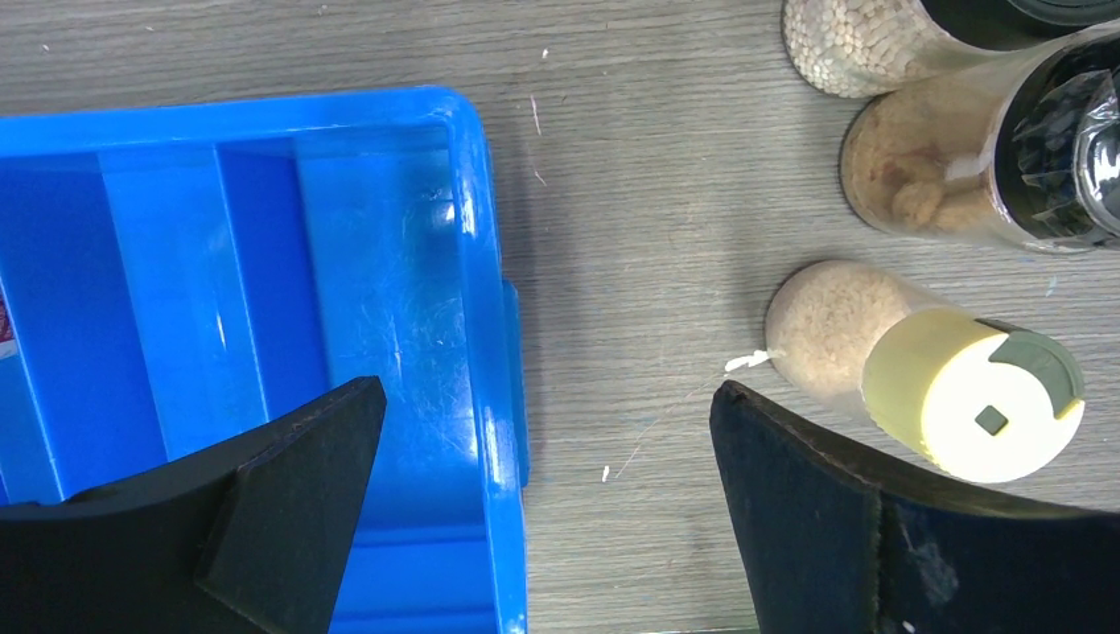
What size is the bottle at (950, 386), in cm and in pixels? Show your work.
Actual span ≈ 11.3 cm
Endpoints: (769, 312), (1073, 436)
Span in the image = √((1073 - 769)² + (436 - 312)²) = 328 px
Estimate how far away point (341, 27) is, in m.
0.24
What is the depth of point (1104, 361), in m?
0.27
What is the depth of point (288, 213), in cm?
23.7
